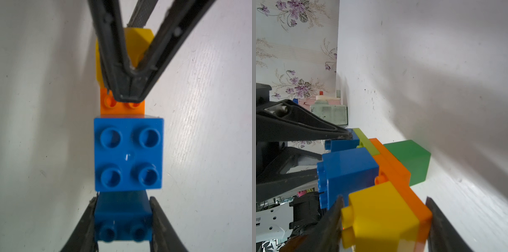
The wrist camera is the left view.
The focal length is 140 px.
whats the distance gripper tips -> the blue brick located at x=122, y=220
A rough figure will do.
1 inch
